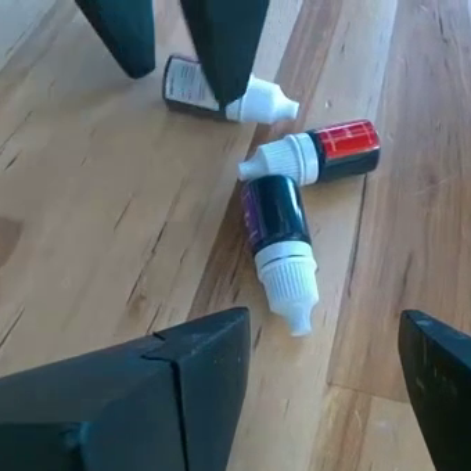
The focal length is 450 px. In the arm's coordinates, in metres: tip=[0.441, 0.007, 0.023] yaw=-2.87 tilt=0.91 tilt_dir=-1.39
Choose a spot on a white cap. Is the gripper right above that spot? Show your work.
White cap: at (284, 261)
Going straight down, the gripper lands at: (312, 360)
Error right in the picture: about -0.010 m
Error up in the picture: about 0.024 m
Picture right, in the arm's axes = (cos(yaw), sin(yaw)) = (cos(-2.87), sin(-2.87)) = (-0.963, -0.268)
Picture up, in the arm's axes = (-sin(yaw), cos(yaw)) = (0.268, -0.963)
Move = error right * picture right + error up * picture up = -0.010 * (-0.963, -0.268) + 0.024 * (0.268, -0.963) = (0.016, -0.020) m
Goal = tip + move = (0.441, 0.007) + (0.016, -0.020) = (0.457, -0.013) m
Length of the move = sqrt(0.016^2 + (-0.020)^2) = 0.026 m
Lined up (within 0.02 m)? 0.026 >= 0.02, so no
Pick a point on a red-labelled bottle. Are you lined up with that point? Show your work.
Red-labelled bottle: at (330, 153)
Going straight down, the gripper lands at: (312, 360)
Error right in the picture: about 0.005 m
Error up in the picture: about 0.065 m
Picture right, in the arm's axes = (cos(yaw), sin(yaw)) = (cos(-2.87), sin(-2.87)) = (-0.963, -0.268)
Picture up, in the arm's axes = (-sin(yaw), cos(yaw)) = (0.268, -0.963)
Move = error right * picture right + error up * picture up = 0.005 * (-0.963, -0.268) + 0.065 * (0.268, -0.963) = (0.013, -0.064) m
Goal = tip + move = (0.441, 0.007) + (0.013, -0.064) = (0.454, -0.057) m
Length of the move = sqrt(0.013^2 + (-0.064)^2) = 0.065 m
Lined up (within 0.02 m)? 0.065 >= 0.02, so no
